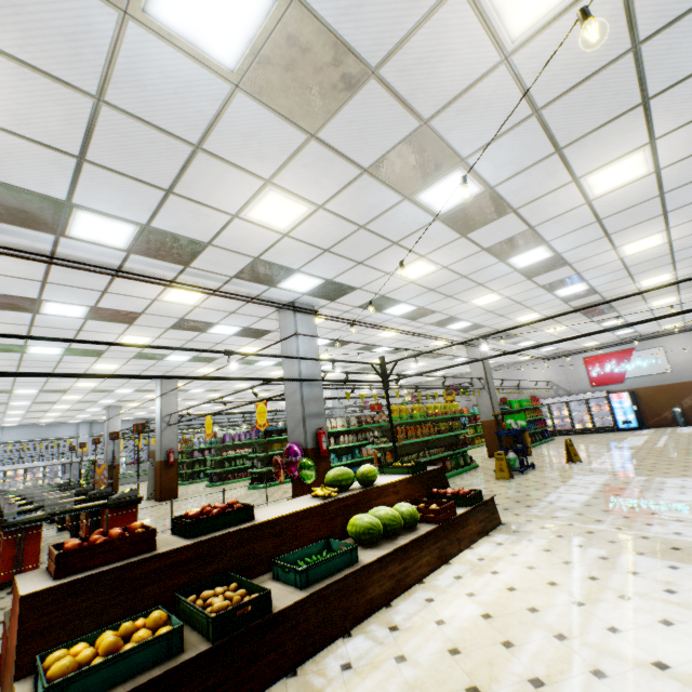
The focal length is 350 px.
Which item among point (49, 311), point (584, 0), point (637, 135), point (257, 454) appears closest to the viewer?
point (584, 0)

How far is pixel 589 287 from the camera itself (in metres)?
9.98

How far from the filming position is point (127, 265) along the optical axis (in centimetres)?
592

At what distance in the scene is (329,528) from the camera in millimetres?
4449

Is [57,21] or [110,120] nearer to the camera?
[57,21]

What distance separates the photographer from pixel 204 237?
5.40 metres

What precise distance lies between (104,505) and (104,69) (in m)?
7.47

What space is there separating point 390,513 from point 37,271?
678cm

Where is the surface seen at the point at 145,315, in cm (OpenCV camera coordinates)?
(-470, -72, 811)

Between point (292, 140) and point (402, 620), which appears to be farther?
point (292, 140)

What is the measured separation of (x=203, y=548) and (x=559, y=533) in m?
4.92

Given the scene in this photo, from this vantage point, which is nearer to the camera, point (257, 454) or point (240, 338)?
point (240, 338)

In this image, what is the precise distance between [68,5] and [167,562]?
4.50 metres

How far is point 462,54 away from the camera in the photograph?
124 inches

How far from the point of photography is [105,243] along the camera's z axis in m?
5.25

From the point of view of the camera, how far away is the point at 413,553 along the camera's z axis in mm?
4219

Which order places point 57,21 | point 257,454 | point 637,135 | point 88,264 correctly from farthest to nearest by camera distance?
point 257,454 > point 88,264 > point 637,135 > point 57,21

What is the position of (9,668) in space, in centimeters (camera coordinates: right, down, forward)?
(-258, 247, 265)

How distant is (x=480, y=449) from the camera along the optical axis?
18.9 m

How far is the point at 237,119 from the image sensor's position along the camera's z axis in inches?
138

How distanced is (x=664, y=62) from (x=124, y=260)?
7.36m

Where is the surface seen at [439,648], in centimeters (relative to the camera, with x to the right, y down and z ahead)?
(78, 251, 288)

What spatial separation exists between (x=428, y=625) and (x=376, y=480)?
2679 mm
